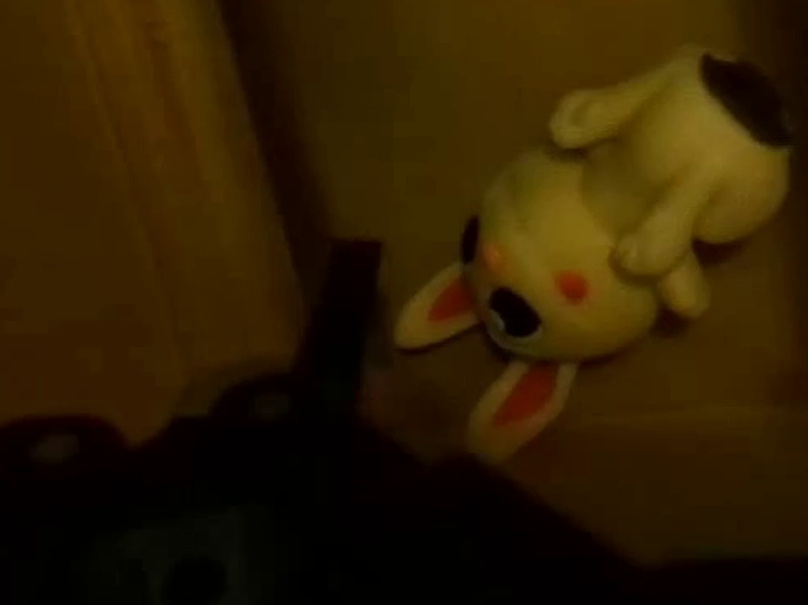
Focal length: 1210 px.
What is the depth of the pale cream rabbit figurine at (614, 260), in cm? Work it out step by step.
Actual size ≈ 5.8 cm
Opposite edges: (507, 165), (674, 313)
Apparent size = √((674 - 507)² + (313 - 165)²) = 223 px
Depth = focal length × actual size / apparent size = 1210 × 5.8 / 223 = 31.5 cm
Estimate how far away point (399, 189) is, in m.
0.375
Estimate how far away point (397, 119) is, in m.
0.370
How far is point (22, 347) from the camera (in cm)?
23.2
